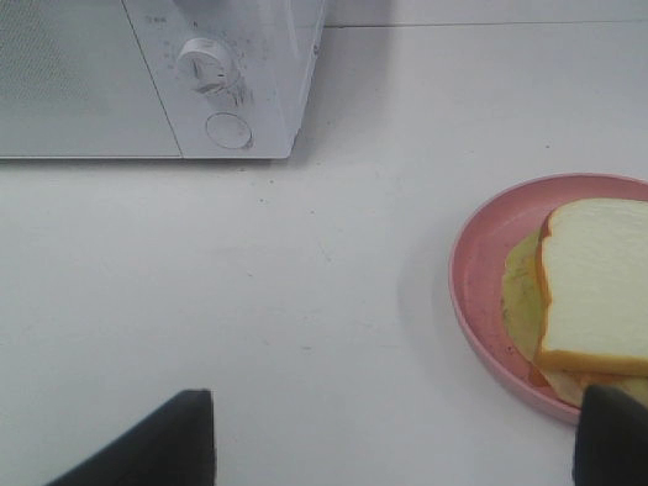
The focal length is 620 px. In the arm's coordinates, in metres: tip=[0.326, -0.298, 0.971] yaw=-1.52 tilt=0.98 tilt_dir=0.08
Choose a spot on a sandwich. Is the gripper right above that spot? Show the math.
Sandwich: at (630, 296)
Where the gripper would land: below the image
Error right in the image ~ 0.142 m
Error up in the image ~ 0.161 m
Image right, in the arm's axes = (cos(yaw), sin(yaw)) = (cos(-1.52), sin(-1.52)) = (0.051, -0.999)
Image up, in the arm's axes = (-sin(yaw), cos(yaw)) = (0.999, 0.051)
Move = error right * image right + error up * image up = 0.142 * (0.051, -0.999) + 0.161 * (0.999, 0.051) = (0.168, -0.134) m
New position = tip + move = (0.326, -0.298) + (0.168, -0.134) = (0.494, -0.432) m
Distance to move = sqrt(0.168**2 + (-0.134)**2) = 0.215 m
Lined up (within 0.02 m)? 0.215 >= 0.02, so no
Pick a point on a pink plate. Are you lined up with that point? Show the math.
Pink plate: at (480, 264)
Where the gripper would land: below the image
Error right in the image ~ 0.061 m
Error up in the image ~ 0.222 m
Image right, in the arm's axes = (cos(yaw), sin(yaw)) = (cos(-1.52), sin(-1.52)) = (0.051, -0.999)
Image up, in the arm's axes = (-sin(yaw), cos(yaw)) = (0.999, 0.051)
Move = error right * image right + error up * image up = 0.061 * (0.051, -0.999) + 0.222 * (0.999, 0.051) = (0.225, -0.050) m
New position = tip + move = (0.326, -0.298) + (0.225, -0.050) = (0.551, -0.348) m
Distance to move = sqrt(0.225**2 + (-0.050)**2) = 0.230 m
Lined up (within 0.02 m)? 0.230 >= 0.02, so no
